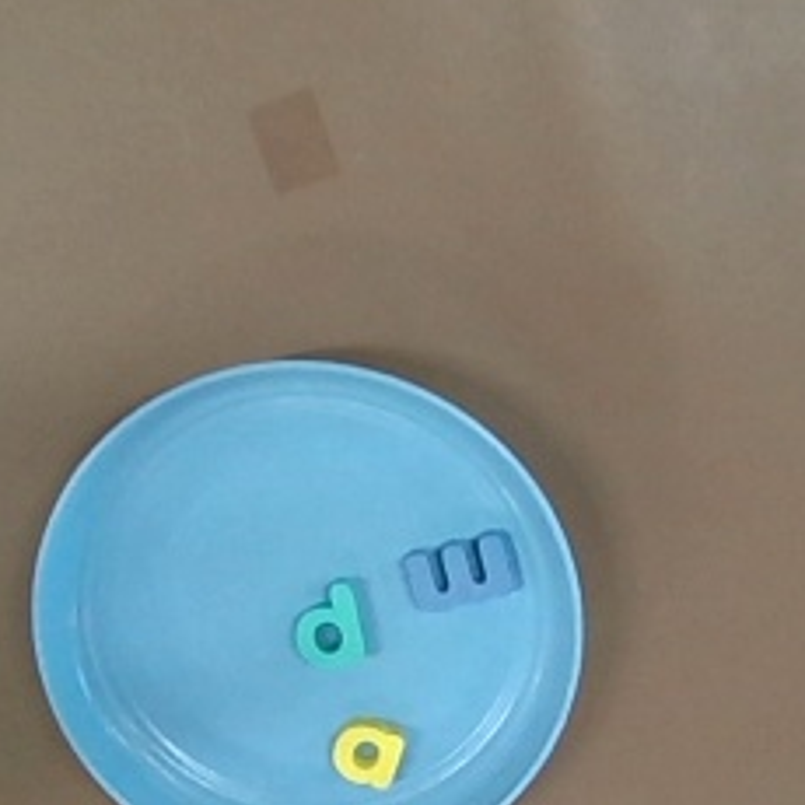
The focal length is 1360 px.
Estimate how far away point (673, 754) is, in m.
0.517
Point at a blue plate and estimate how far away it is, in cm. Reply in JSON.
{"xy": [309, 631], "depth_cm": 49.9}
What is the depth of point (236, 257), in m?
0.472
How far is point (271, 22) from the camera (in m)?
0.449
